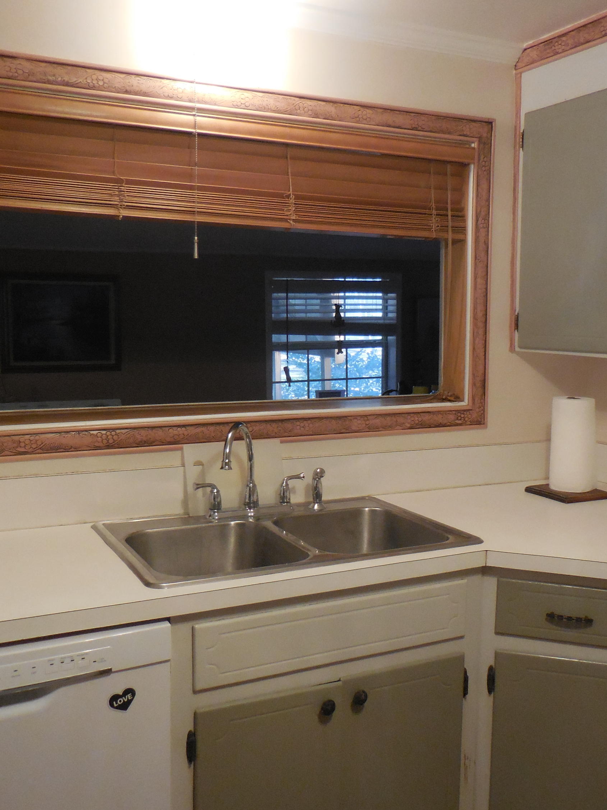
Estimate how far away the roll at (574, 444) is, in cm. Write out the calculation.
Edges: (574, 396), (571, 492)
Real size ~ 29.7 cm
Size in the image = sqrt((574 - 571)**2 + (492 - 396)**2) = 96 px
Focal length ~ 780 px
Depth = focal length * real size / size in the image = 780 * 29.7 / 96 = 241.3 cm
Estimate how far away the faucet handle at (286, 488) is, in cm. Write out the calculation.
Edges: (299, 472), (281, 504)
Real size ~ 10.3 cm
Size in the image = sqrt((299 - 281)**2 + (504 - 472)**2) = 37 px
Depth = focal length * real size / size in the image = 780 * 10.3 / 37 = 217.1 cm
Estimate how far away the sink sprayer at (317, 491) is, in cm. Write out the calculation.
Edges: (318, 467), (317, 510)
Real size ~ 12.2 cm
Size in the image = sqrt((318 - 317)**2 + (510 - 467)**2) = 43 px
Depth = focal length * real size / size in the image = 780 * 12.2 / 43 = 221.3 cm
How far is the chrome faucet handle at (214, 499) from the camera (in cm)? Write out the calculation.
Edges: (198, 483), (215, 519)
Real size ~ 10.9 cm
Size in the image = sqrt((215 - 198)**2 + (519 - 483)**2) = 40 px
Depth = focal length * real size / size in the image = 780 * 10.9 / 40 = 212.6 cm
